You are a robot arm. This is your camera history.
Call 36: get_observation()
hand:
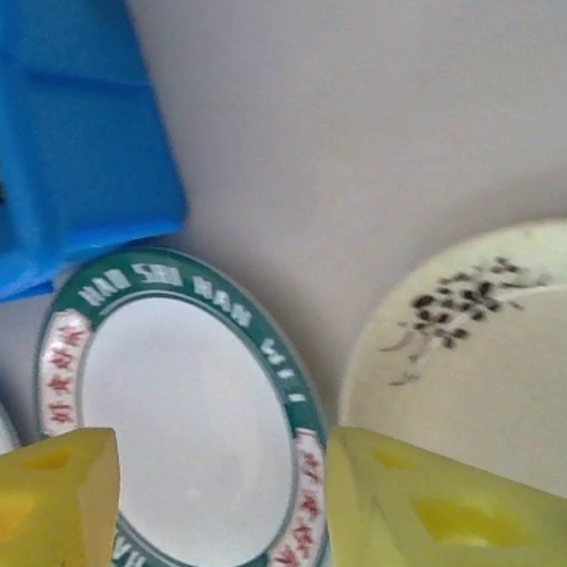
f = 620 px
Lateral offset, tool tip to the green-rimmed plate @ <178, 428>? 2.0 centimeters to the left
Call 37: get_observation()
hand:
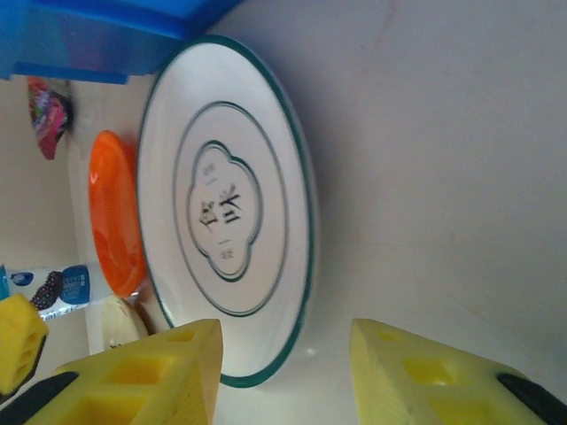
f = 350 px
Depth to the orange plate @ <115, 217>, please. roughly 34.5 centimeters
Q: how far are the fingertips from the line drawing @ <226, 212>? roughly 10.5 centimeters
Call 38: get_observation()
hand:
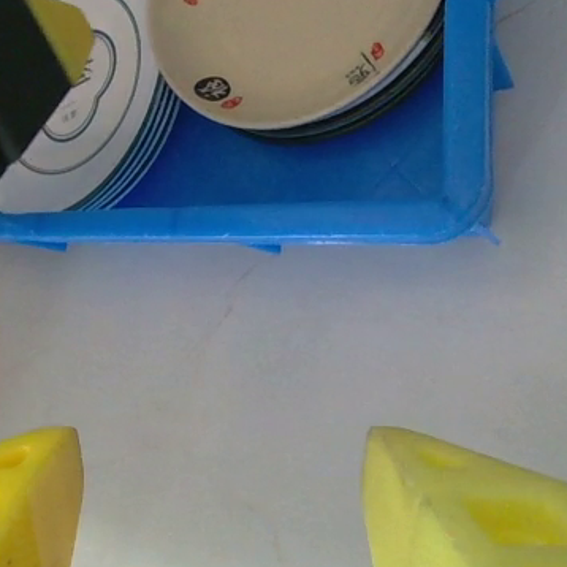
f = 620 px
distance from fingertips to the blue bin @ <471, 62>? roughly 14.2 centimeters
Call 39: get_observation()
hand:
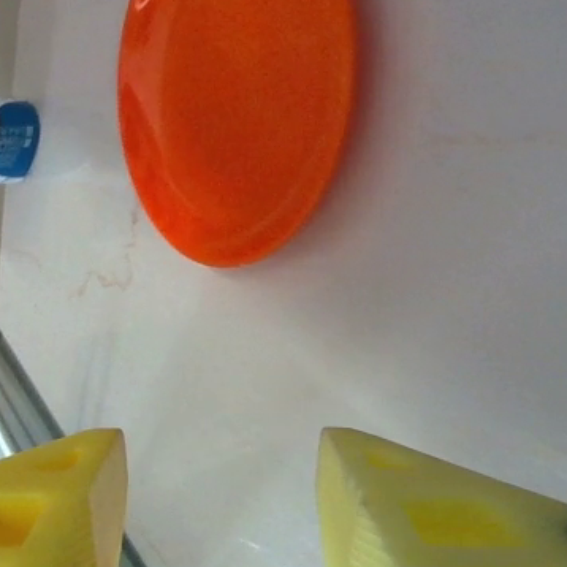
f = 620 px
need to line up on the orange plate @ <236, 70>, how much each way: 0.6 centimeters to the right, 1.7 centimeters up
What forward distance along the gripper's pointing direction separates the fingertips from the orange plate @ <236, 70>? roughly 19.3 centimeters
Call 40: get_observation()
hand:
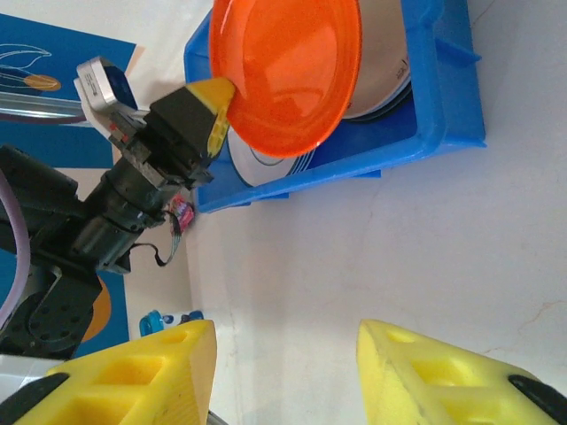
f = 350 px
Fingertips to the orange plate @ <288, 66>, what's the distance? roughly 22.1 centimeters
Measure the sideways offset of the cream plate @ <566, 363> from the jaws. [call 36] 11.0 centimeters to the right
